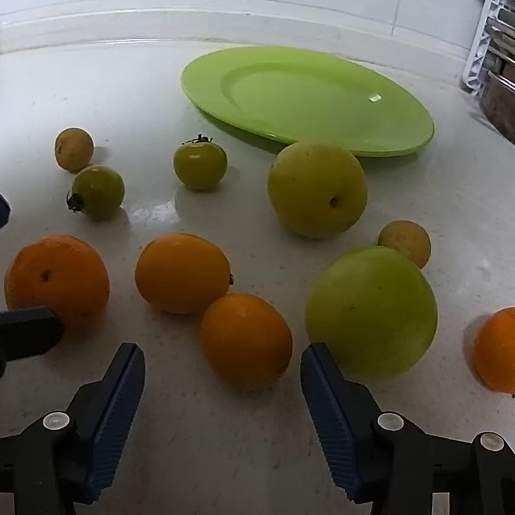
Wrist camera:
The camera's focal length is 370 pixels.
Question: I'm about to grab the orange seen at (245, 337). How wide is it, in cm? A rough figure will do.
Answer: Maybe 3 cm.

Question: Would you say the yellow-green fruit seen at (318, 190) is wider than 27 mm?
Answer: yes

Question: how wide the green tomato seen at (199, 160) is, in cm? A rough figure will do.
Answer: I'd say 3 cm.

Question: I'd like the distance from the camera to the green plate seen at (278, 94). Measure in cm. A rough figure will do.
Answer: It's 30 cm away.

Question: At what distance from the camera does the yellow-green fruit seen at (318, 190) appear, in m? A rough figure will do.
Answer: Its depth is about 0.16 m.

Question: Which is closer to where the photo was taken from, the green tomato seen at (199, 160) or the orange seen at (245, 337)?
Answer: The orange sits closer.

